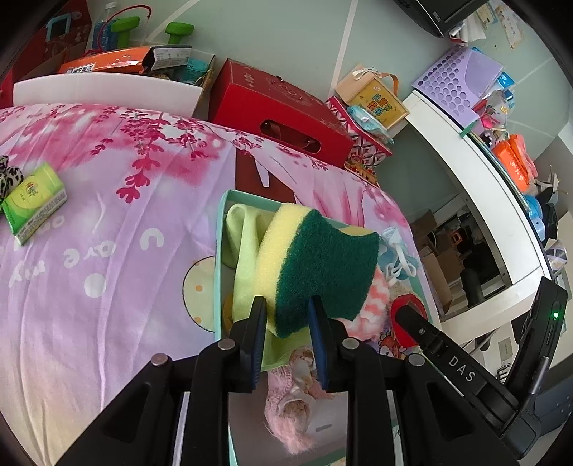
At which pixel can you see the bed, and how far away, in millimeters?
(107, 286), 117 millimeters

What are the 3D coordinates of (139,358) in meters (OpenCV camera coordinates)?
(-0.095, 0.073, 0.107)

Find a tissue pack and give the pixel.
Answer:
(33, 201)

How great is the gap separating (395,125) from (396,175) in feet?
1.606

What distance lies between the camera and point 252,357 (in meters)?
0.071

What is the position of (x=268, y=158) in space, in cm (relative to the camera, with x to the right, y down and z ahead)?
(-2.5, -12.7, 29.9)

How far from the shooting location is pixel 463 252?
1565mm

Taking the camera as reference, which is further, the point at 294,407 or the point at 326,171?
the point at 326,171

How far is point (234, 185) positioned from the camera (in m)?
0.237

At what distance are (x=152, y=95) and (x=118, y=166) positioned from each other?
0.523 feet

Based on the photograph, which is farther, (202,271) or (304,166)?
(304,166)

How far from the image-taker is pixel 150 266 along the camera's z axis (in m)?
0.145

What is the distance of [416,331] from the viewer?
5.71 inches

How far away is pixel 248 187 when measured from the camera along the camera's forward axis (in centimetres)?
24.7

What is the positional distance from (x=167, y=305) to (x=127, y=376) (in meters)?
0.062

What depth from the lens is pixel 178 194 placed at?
0.622 ft

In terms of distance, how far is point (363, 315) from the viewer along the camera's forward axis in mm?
178

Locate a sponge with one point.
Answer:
[314, 265]

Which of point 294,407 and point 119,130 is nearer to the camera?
point 294,407

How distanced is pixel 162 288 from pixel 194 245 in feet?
0.158
